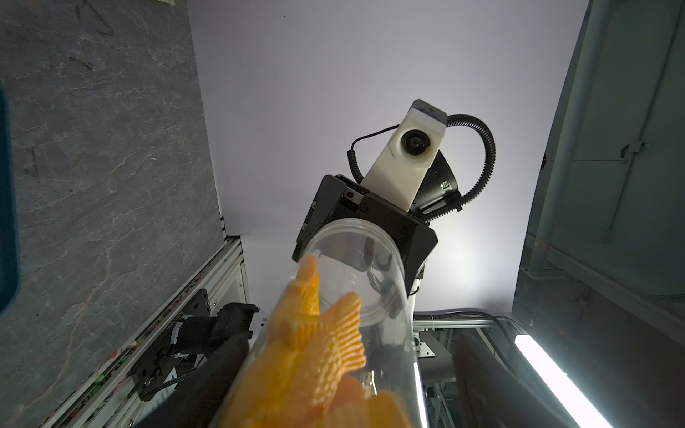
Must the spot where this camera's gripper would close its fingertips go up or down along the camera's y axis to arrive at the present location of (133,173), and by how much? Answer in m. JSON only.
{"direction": "up", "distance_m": 0.104}

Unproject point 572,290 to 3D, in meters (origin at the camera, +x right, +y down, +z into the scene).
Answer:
(2.165, 0.707, 2.285)

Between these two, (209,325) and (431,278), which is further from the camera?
(431,278)

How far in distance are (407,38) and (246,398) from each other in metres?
0.694

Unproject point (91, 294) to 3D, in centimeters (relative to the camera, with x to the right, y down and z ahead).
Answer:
(-31.8, 9.7, 30.0)

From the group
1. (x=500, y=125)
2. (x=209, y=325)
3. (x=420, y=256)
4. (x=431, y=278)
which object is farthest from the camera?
(x=431, y=278)

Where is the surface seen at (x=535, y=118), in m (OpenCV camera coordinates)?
(0.514, -0.234, 0.648)

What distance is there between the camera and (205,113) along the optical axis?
599 millimetres

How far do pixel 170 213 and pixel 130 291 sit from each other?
5.36 inches

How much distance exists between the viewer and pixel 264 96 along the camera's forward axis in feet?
1.974

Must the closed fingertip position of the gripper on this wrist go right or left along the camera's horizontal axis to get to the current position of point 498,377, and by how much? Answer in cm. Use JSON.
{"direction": "right", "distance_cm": 4.5}

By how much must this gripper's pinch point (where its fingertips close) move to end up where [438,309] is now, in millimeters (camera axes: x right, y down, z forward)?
(318, 265, 728)

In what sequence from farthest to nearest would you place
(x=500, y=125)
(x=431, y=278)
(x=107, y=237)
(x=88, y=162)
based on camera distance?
1. (x=431, y=278)
2. (x=500, y=125)
3. (x=107, y=237)
4. (x=88, y=162)

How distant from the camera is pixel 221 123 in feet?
2.014

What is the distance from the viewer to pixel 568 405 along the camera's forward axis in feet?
1.775

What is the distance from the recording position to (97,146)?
0.309m

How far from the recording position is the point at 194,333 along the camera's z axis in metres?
0.432

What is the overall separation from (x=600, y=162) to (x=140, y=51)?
9.803ft

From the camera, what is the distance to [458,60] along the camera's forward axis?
1.949 feet

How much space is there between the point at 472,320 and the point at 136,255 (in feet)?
2.978

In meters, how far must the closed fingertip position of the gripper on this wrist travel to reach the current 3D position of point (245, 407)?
0.045

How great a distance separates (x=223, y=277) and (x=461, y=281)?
725 mm

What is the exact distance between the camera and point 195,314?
1.635 feet

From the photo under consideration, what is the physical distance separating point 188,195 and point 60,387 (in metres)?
0.310

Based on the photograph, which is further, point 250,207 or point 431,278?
point 431,278

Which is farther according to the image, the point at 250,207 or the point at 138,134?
the point at 250,207

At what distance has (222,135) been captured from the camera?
2.048 feet
